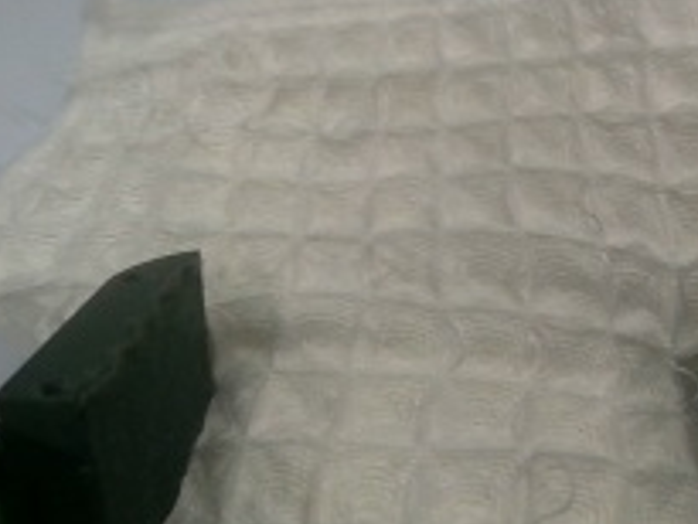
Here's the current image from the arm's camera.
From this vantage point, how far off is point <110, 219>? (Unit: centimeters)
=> It's about 12.5 cm away.
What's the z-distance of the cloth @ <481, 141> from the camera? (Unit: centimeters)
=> Somewhere near 12.1 cm.
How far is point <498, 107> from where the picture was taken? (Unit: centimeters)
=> Somewhere near 12.5 cm.
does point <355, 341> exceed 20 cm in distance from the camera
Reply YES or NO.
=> NO
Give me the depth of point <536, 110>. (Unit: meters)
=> Looks like 0.122 m.
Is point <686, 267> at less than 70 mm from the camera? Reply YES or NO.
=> NO
